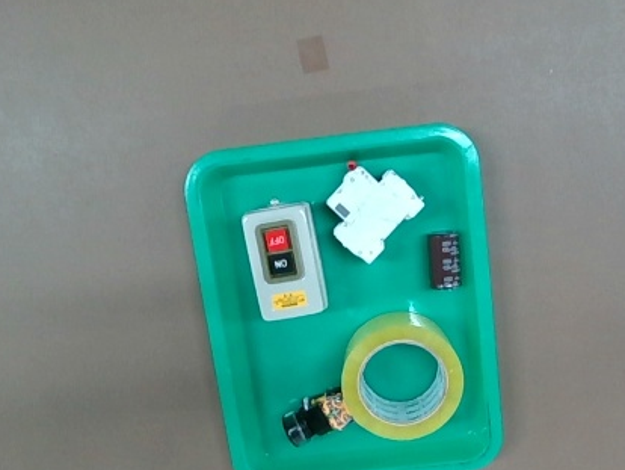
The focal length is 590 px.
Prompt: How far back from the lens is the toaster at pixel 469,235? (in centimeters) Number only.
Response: Not found.

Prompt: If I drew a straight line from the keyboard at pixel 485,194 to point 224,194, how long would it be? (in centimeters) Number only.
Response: No keyboard visible.

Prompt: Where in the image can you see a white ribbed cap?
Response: Can't see any white ribbed cap.

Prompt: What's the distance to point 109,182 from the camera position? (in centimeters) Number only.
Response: 57.1

